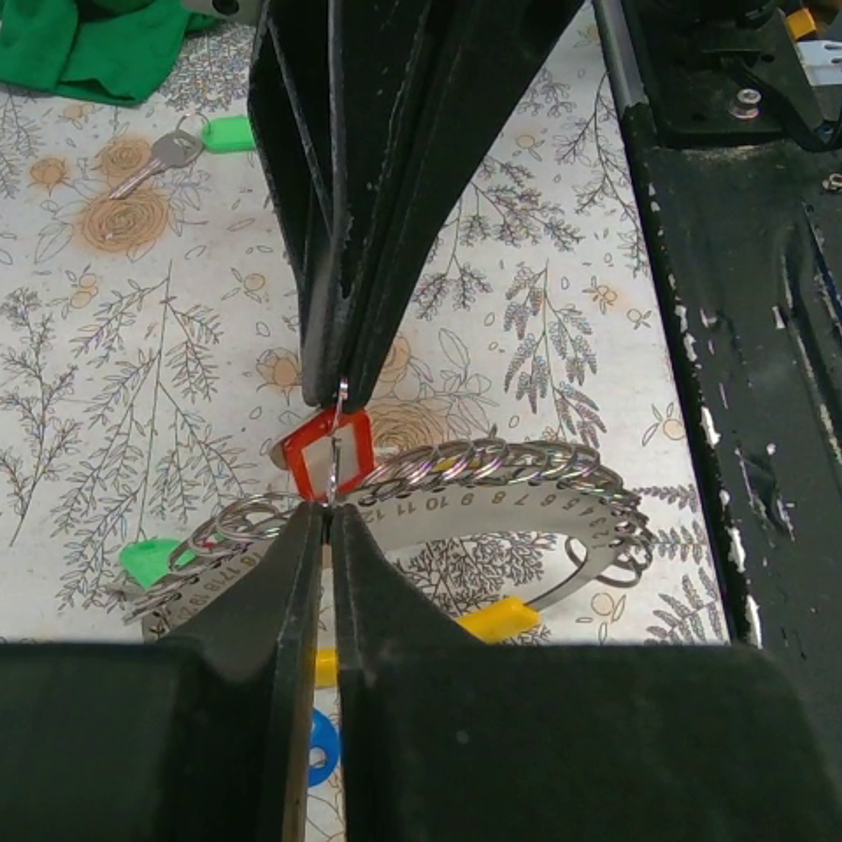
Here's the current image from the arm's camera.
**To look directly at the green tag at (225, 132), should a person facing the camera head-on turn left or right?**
Right.

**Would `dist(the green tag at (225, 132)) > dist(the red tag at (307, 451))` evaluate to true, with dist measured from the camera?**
Yes.

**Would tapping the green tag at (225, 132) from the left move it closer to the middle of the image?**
Yes.

